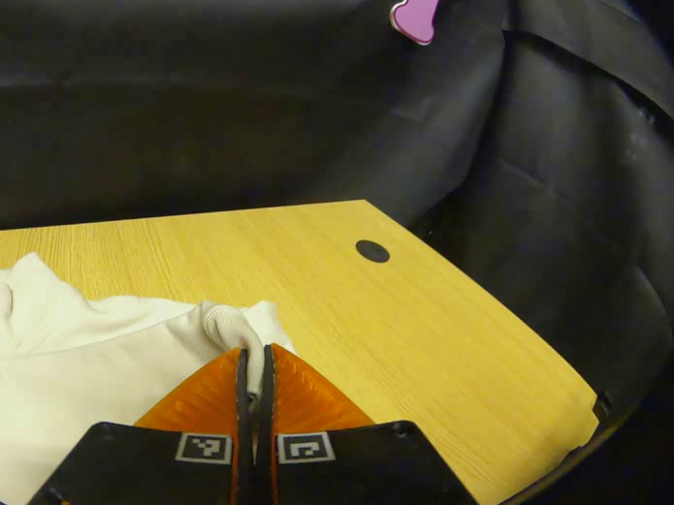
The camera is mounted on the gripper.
From the lens, pixel (31, 152) is about 0.169 m away.
From the lens, pixel (419, 108) is about 0.503 m away.
From the lens, pixel (417, 63) is about 0.431 m away.
From the lens, pixel (102, 77) is about 0.176 m away.
From the lens, pixel (319, 150) is about 0.421 m away.
From the lens, pixel (479, 213) is about 0.673 m away.
